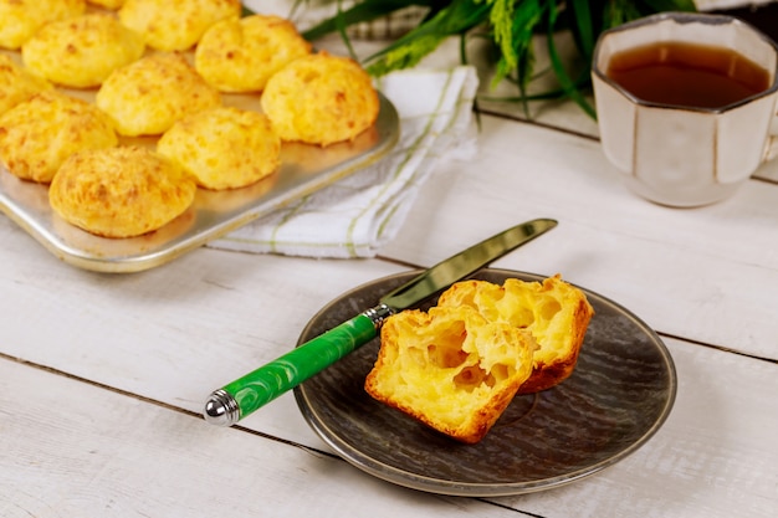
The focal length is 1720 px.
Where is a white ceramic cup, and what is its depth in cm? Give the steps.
Location: (686, 132)
Endpoints: (669, 13), (701, 204)
Size in pixels = sqrt((701 - 669)^2 + (204 - 13)^2) = 194 px
Actual size: about 10.6 cm
Depth = focal length * actual size / size in pixels = 1720 * 10.6 / 194 = 94.0 cm
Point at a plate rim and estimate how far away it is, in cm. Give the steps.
Location: (457, 485)
Endpoints: (308, 425), (674, 403)
Size in pixels = sqrt((674 - 308)^2 + (425 - 403)^2) = 367 px
Actual size: about 15.4 cm
Depth = focal length * actual size / size in pixels = 1720 * 15.4 / 367 = 72.2 cm
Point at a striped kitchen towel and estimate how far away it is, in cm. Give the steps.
Location: (382, 180)
Endpoints: (255, 252), (476, 86)
Size in pixels = sqrt((476 - 255)^2 + (252 - 86)^2) = 276 px
Actual size: about 15.8 cm
Depth = focal length * actual size / size in pixels = 1720 * 15.8 / 276 = 98.5 cm
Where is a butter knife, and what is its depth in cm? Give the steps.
Location: (357, 328)
Endpoints: (205, 420), (548, 219)
Size in pixels = sqrt((548 - 205)^2 + (420 - 219)^2) = 398 px
Actual size: about 17.7 cm
Depth = focal length * actual size / size in pixels = 1720 * 17.7 / 398 = 76.5 cm
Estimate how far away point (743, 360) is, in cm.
84.9
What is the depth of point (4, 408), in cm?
80.4
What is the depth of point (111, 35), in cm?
102.9
